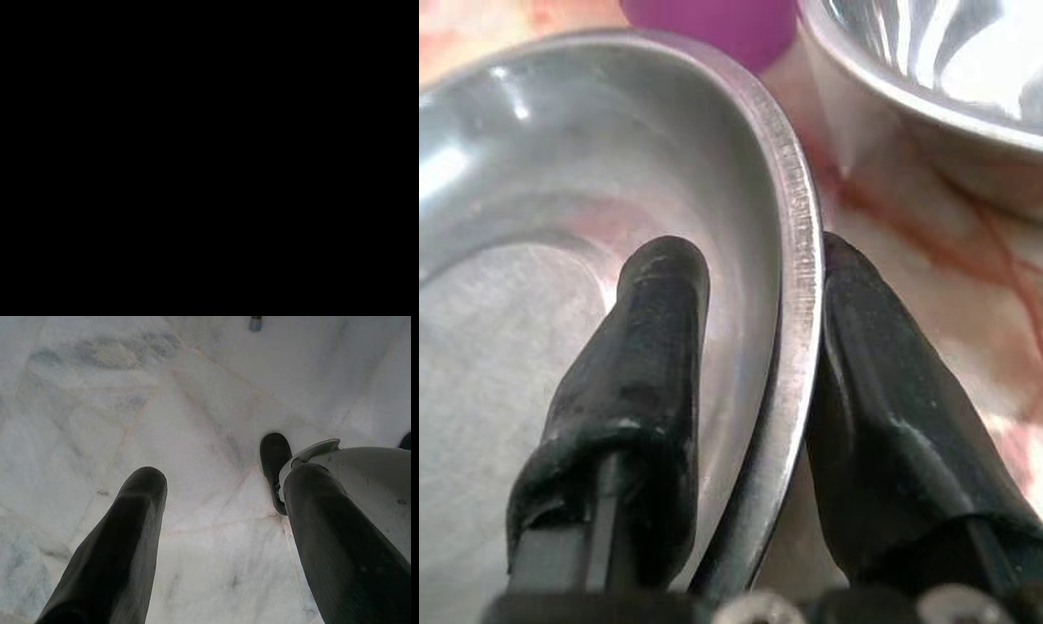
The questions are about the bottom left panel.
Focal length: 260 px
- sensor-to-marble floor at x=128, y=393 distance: 62 cm
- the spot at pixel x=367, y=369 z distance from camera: 54 cm
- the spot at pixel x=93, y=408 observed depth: 64 cm
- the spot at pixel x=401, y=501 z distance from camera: 15 cm
